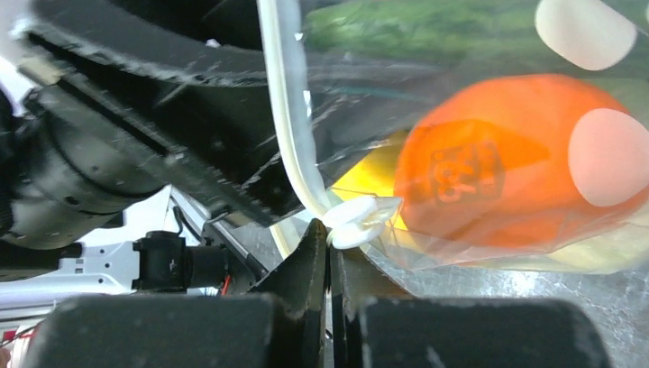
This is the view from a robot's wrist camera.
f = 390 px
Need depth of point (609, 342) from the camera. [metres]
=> From the lens, point (609, 342) is about 0.235 m away.
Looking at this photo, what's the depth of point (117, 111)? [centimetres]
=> Point (117, 111) appears at a camera distance of 11.6 cm.
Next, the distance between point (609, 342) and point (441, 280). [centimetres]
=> Going straight from point (609, 342) to point (441, 280) covers 12.2 cm.
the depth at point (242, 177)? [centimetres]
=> The estimated depth of point (242, 177) from the camera is 14.0 cm.
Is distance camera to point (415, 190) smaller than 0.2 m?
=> Yep
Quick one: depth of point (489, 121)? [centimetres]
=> The depth of point (489, 121) is 13.1 cm.
